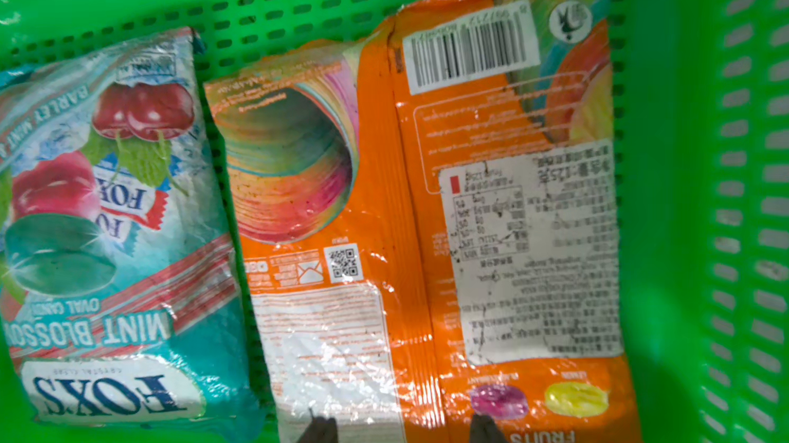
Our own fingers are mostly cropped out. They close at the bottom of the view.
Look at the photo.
The gripper's vertical error to the basket near (765,16), expressed in its own frame, is 9.3 cm up.
To aim the arm at the teal candy bag near (105,249), jog it 11.1 cm left and 2.4 cm up.
The basket near (765,16) lies ahead of the gripper tips, along the gripper axis, by 3.5 cm.
